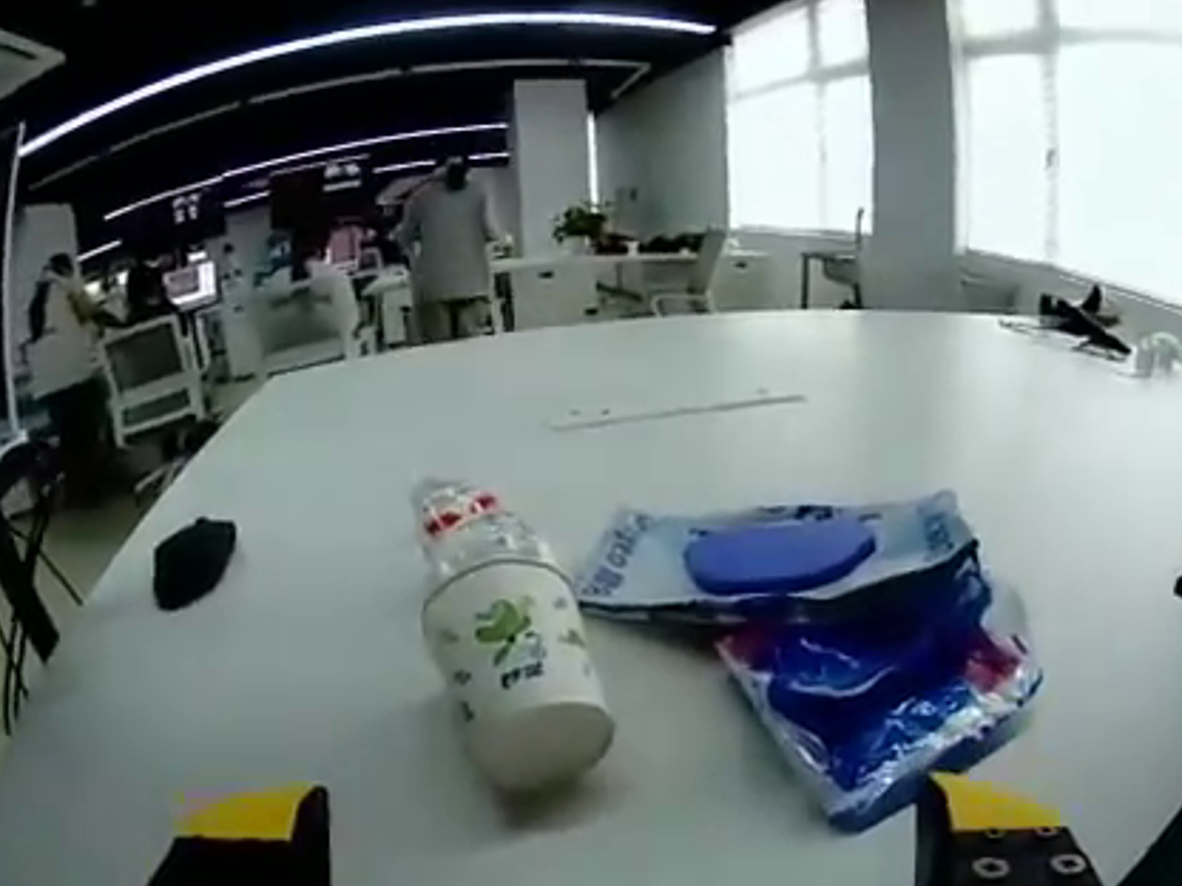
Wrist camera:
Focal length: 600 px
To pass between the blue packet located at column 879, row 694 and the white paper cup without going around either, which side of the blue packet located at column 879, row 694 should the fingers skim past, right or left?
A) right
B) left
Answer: B
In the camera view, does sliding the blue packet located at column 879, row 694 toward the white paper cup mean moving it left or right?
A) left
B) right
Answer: A
